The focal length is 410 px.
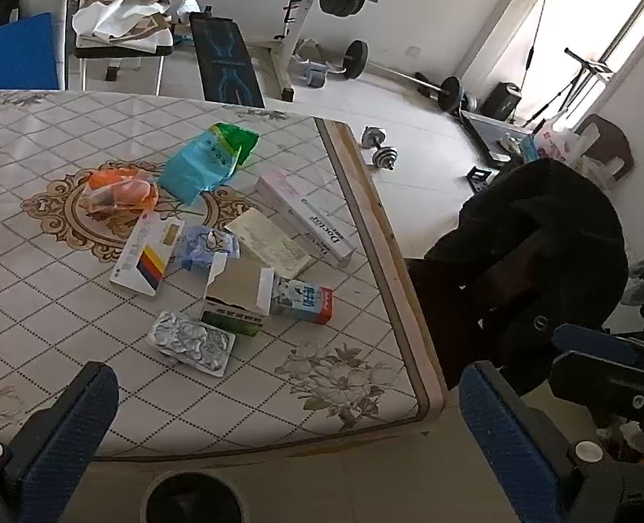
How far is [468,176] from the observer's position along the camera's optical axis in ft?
8.464

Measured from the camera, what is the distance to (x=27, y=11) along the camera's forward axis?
792 millimetres

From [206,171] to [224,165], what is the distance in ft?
0.136

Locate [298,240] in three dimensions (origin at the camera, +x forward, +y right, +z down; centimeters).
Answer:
(69.5, -3.9, -3.5)

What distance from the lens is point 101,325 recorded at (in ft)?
1.583

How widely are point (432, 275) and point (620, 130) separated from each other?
162.5 centimetres

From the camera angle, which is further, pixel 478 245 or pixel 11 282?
pixel 478 245

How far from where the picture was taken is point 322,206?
0.762 m

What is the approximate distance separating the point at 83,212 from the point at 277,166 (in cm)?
37.1

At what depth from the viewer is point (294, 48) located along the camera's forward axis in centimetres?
228.1

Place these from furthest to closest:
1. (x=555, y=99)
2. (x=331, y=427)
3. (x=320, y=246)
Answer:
(x=555, y=99) → (x=320, y=246) → (x=331, y=427)

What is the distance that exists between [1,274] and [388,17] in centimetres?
287.3

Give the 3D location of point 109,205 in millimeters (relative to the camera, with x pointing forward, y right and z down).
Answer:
(579, -327, -85)

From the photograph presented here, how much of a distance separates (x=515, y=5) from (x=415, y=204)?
6.456ft

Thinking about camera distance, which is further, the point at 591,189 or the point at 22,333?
the point at 591,189

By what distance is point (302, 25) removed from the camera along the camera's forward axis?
2.149 metres

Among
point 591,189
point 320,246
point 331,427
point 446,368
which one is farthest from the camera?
point 446,368

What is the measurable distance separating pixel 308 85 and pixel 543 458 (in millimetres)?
2641

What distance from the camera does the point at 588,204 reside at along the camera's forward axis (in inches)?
35.93

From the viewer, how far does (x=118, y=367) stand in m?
0.463

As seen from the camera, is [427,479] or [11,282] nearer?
[11,282]

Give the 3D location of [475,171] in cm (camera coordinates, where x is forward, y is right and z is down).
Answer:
(260.4, 103.7, -59.2)

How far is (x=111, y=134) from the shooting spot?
26.07 inches
